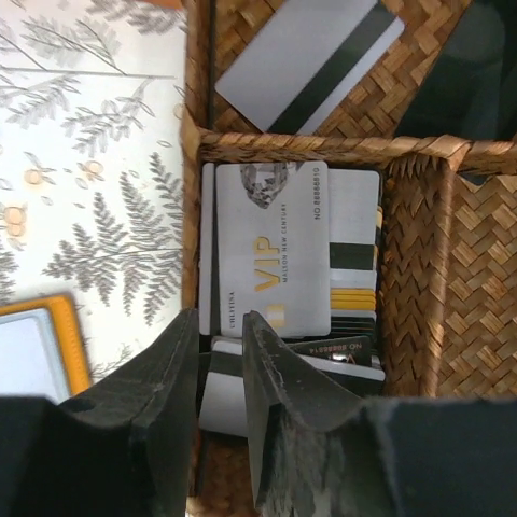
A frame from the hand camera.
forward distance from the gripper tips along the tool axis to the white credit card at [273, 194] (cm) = 8.9
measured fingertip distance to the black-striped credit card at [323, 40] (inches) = 6.5
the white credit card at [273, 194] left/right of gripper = right
